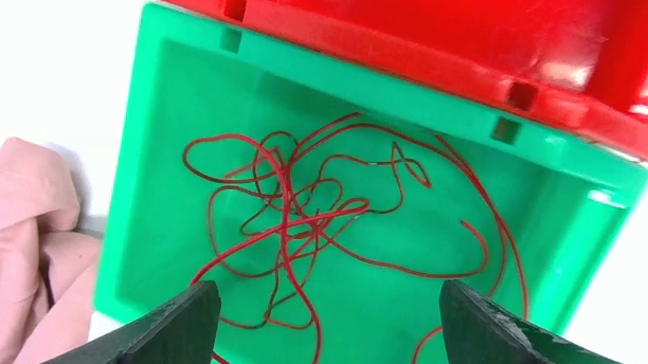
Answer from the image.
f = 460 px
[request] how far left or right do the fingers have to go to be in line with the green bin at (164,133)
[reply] Left by 6.1 cm
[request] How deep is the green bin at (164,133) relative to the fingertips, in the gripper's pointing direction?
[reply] 5.5 cm
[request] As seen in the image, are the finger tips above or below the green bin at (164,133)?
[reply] Below
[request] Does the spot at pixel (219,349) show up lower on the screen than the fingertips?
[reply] Yes
